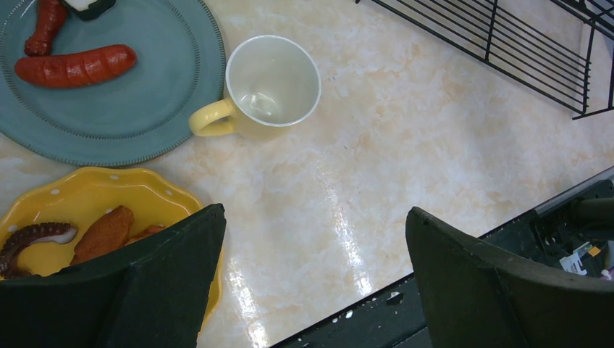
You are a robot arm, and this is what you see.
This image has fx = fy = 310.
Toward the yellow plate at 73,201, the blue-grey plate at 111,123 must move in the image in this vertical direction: down.
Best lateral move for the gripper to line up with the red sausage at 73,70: left.
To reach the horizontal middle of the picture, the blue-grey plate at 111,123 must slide right.
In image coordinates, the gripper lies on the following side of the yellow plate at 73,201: right.
